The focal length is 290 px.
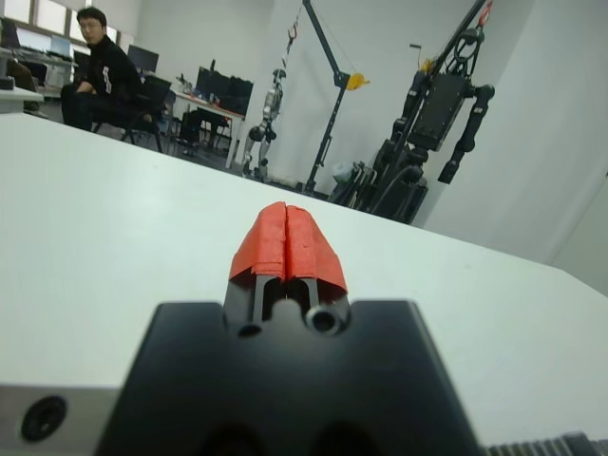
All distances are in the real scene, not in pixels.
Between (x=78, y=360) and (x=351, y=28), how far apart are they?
10.904 ft

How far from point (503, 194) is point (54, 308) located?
2.999 meters

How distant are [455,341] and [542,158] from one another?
2.820m

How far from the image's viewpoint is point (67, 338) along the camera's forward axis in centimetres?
17.5

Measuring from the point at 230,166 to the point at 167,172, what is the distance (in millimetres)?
3159

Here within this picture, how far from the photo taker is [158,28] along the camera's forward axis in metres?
3.589

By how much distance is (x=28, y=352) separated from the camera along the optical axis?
0.158 metres

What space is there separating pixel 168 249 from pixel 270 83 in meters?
2.982

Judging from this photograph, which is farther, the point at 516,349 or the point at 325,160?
the point at 325,160

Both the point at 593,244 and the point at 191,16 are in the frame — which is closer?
the point at 593,244

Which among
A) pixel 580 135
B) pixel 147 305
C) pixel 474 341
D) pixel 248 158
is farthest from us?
pixel 248 158

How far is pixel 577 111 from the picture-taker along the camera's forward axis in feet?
6.897

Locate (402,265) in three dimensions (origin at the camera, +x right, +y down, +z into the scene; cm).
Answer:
(18.3, 4.1, 44.8)

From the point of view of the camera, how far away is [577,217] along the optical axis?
2346 mm

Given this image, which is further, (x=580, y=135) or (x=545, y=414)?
(x=580, y=135)

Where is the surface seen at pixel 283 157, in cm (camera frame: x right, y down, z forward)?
(-2.5, -89.6, 312.6)

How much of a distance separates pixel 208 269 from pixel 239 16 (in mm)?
4188

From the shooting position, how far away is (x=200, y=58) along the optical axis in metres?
3.654

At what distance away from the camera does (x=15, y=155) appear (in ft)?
1.404

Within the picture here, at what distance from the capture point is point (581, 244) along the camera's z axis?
7.562 feet

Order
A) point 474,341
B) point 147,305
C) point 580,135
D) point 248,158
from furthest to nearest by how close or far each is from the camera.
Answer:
point 248,158, point 580,135, point 474,341, point 147,305

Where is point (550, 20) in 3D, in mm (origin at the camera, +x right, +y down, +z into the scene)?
(1920, -1587, 1953)

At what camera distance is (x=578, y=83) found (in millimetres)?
2043
